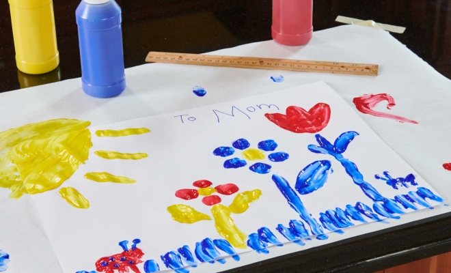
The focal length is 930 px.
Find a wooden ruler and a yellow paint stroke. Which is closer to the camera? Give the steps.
Wooden ruler: pixel (262, 64), depth ≈ 117.8 cm
Yellow paint stroke: pixel (121, 132), depth ≈ 105.1 cm
Comparison: 105.1 < 117.8
Closer: yellow paint stroke
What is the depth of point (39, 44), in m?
1.129
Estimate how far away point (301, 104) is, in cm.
109.7
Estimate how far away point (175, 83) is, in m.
1.143
